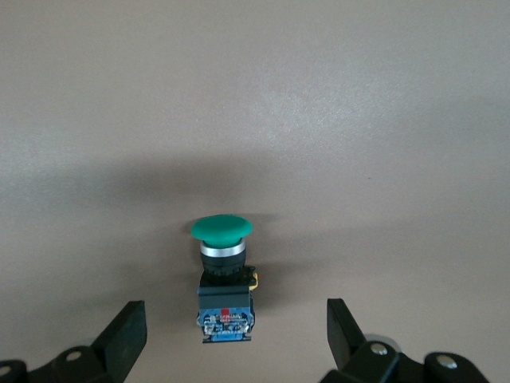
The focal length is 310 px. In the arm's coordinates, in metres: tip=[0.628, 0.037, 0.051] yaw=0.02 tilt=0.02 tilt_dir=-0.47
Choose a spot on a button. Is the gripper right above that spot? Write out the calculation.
Button: pixel (226, 297)
Where the gripper would land: (238, 280)
Gap right in the picture ≈ -0.007 m
Gap up in the picture ≈ -0.009 m
Picture right, in the arm's axes = (cos(yaw), sin(yaw)) = (cos(0.02), sin(0.02)) = (1.000, 0.020)
Picture up, in the arm's axes = (-sin(yaw), cos(yaw)) = (-0.020, 1.000)
Move = gap right × picture right + gap up × picture up = -0.007 × (1.000, 0.020) + (-0.009) × (-0.020, 1.000) = (-0.007, -0.009) m
Goal = tip + move = (0.628, 0.037) + (-0.007, -0.009) = (0.621, 0.028) m
Length of the move = √((-0.007)² + (-0.009)²) = 0.011 m
Lined up (within 0.02 m)? 0.011 < 0.02, so yes
